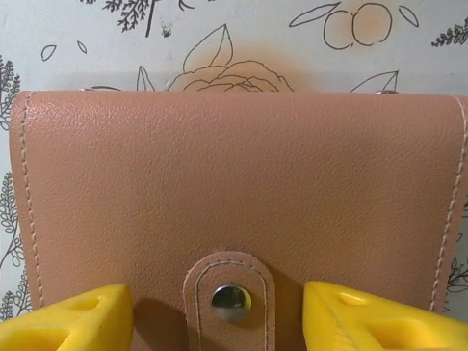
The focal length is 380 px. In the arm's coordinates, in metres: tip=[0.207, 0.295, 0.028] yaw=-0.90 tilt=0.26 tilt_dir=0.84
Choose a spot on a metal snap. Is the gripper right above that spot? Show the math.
Metal snap: at (232, 302)
Spot straight below the gripper: (217, 301)
Offset right in the picture ~ 0.003 m
Offset up in the picture ~ 0.003 m
Picture right, in the arm's axes = (cos(yaw), sin(yaw)) = (cos(-0.90), sin(-0.90)) = (0.622, -0.783)
Picture up, in the arm's axes = (-sin(yaw), cos(yaw)) = (0.783, 0.622)
Move = offset right * picture right + offset up * picture up = 0.003 * (0.622, -0.783) + 0.003 * (0.783, 0.622) = (0.004, 0.000) m
New position = tip + move = (0.207, 0.295) + (0.004, 0.000) = (0.211, 0.295) m
Distance to move = sqrt(0.004**2 + 0.000**2) = 0.004 m
Lined up (within 0.02 m)? 0.004 < 0.02, so yes
